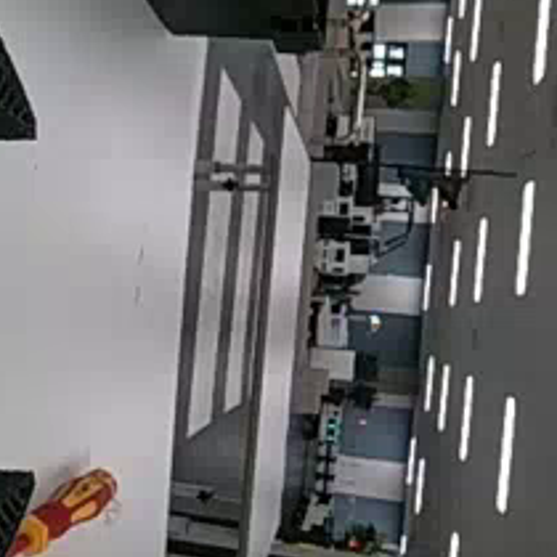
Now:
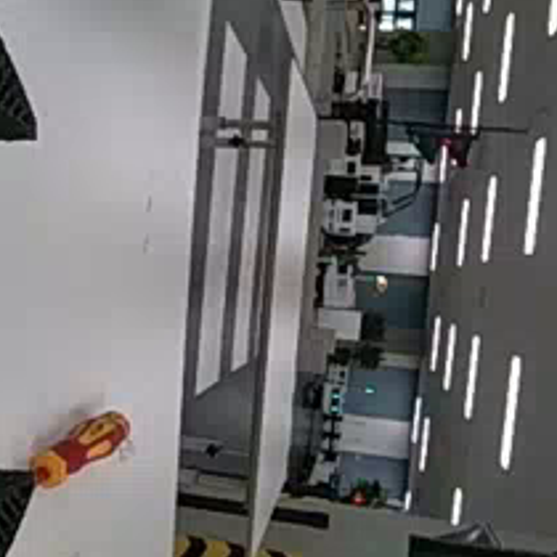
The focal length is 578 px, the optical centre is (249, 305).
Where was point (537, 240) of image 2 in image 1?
[528, 281]
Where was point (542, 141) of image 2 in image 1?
[531, 184]
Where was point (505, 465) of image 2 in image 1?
[502, 509]
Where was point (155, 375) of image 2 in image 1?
[144, 427]
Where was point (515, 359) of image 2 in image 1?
[510, 401]
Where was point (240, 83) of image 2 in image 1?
[234, 128]
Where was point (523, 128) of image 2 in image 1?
[512, 171]
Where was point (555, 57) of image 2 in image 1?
[541, 103]
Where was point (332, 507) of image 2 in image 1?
[327, 554]
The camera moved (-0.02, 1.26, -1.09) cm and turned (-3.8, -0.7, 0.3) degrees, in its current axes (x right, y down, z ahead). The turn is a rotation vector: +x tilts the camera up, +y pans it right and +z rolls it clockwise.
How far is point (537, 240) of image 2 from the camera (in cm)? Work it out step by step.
Match in image 1: (528, 281)
Lens distortion: small
Without the rotation = (528, 281) rotated by (3.8, 0.7, -0.3) degrees = (538, 241)
Shift in x = 538 - 537 = 1 px, too small to triangulate
Depth: about 623.4 cm
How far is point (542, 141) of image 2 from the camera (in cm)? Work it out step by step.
Match in image 1: (531, 184)
Lens distortion: small
Without the rotation = (531, 184) rotated by (3.8, 0.7, -0.3) degrees = (544, 141)
Shift in x = 544 - 542 = 2 px, too small to triangulate
Depth: about 630.1 cm
